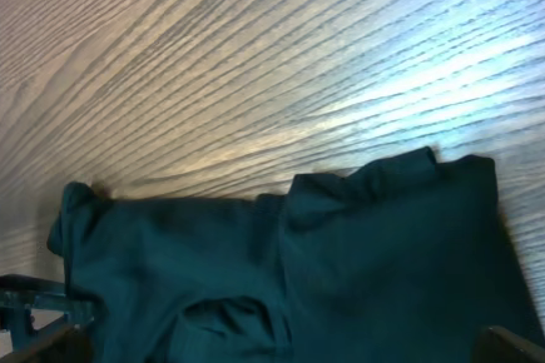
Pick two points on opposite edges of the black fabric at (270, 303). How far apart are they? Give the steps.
Physical size ≈ 27.9 cm
Opposite edges: (97, 321), (522, 278)
Size in the image = √((522 - 97)² + (321 - 278)²) = 427 px
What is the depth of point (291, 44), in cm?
24.6
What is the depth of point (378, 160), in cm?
23.2
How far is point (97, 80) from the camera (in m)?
0.319
